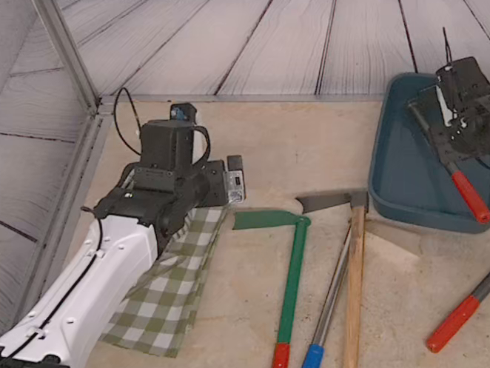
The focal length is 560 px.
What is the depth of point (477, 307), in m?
0.911
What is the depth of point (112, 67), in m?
1.211
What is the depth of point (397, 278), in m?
0.956
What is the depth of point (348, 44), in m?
1.166
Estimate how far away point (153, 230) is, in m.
0.586
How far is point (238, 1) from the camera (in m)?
1.092
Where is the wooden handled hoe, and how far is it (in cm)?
(317, 198), 103.9 cm
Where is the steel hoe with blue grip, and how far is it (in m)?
(309, 367), 0.851 m
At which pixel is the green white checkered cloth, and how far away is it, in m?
(160, 317), 0.907 m
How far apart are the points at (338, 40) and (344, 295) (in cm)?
52.2
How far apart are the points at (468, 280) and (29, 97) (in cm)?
85.5
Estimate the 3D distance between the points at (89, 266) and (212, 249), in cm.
45.8
